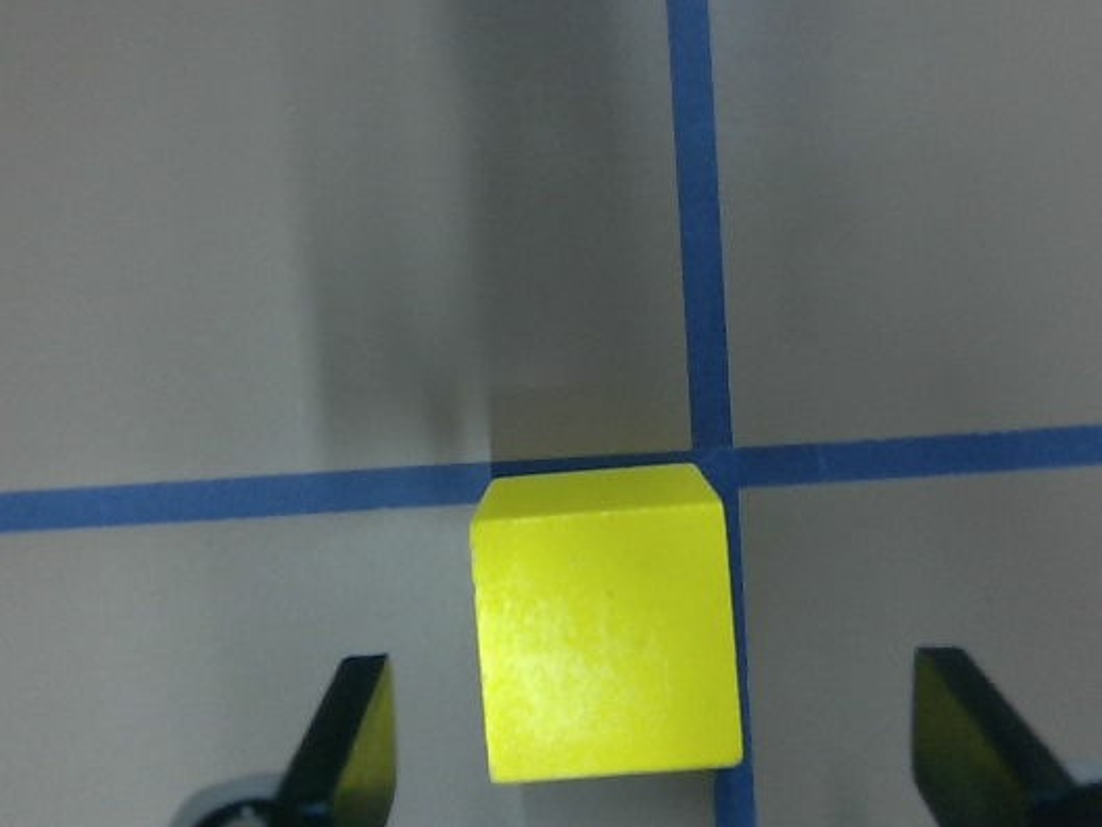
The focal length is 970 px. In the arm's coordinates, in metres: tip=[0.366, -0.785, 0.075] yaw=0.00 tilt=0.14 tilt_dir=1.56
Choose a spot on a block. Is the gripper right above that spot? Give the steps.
Block: at (602, 566)
Going straight down, the gripper lands at: (639, 639)
Gap right in the image ~ -0.007 m
Gap up in the image ~ 0.014 m
Image right, in the arm's axes = (cos(yaw), sin(yaw)) = (cos(0.00), sin(0.00)) = (1.000, 0.000)
Image up, in the arm's axes = (-sin(yaw), cos(yaw)) = (0.000, 1.000)
Move = gap right * image right + gap up * image up = -0.007 * (1.000, 0.000) + 0.014 * (0.000, 1.000) = (-0.007, 0.014) m
Target = tip + move = (0.366, -0.785) + (-0.007, 0.014) = (0.359, -0.771) m
Length of the move = sqrt((-0.007)**2 + 0.014**2) = 0.016 m
Lined up (within 0.02 m)? 0.016 < 0.02, so yes
